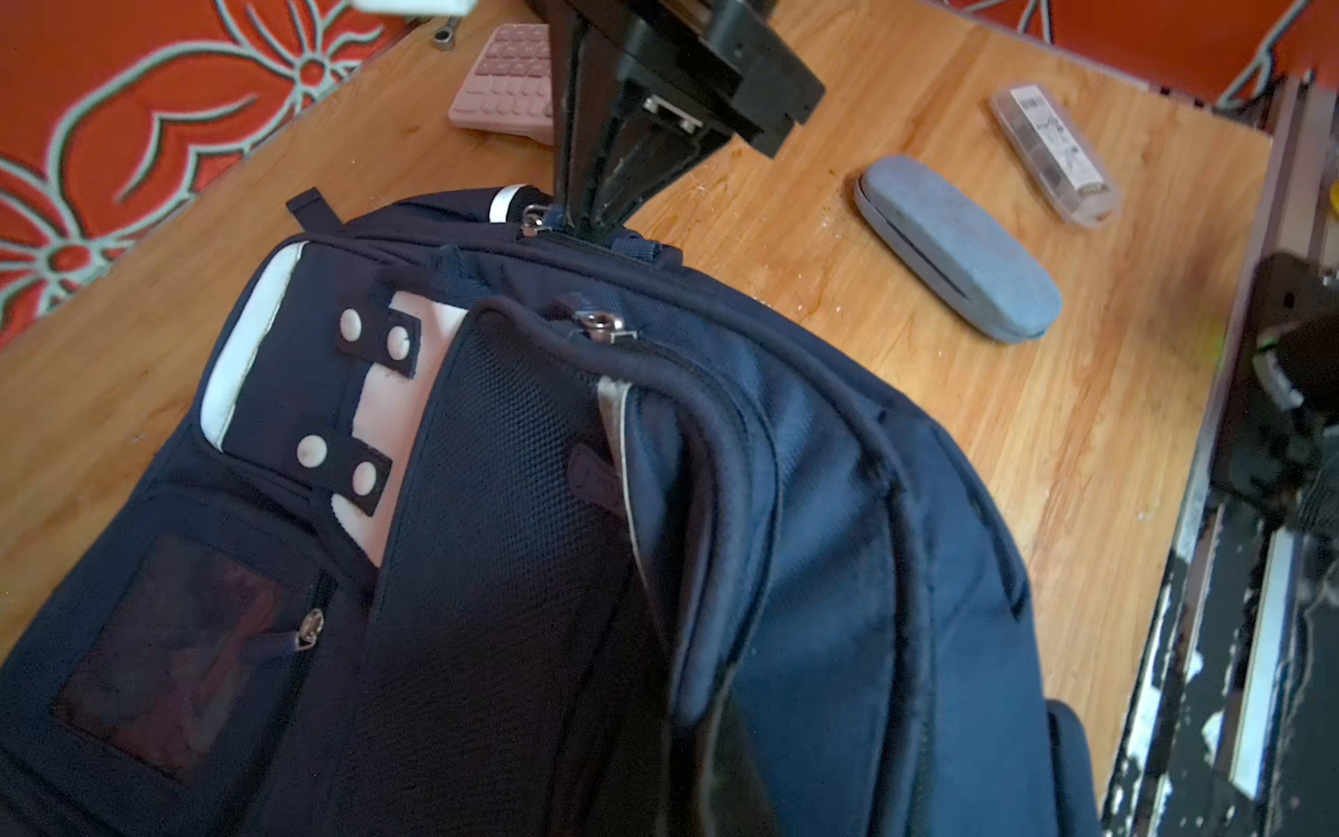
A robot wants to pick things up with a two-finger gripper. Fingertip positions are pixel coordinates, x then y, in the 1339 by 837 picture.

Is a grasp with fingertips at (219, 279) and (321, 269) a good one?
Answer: No

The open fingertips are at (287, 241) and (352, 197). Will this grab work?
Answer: Yes

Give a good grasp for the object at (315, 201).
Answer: [[294, 236], [348, 203]]

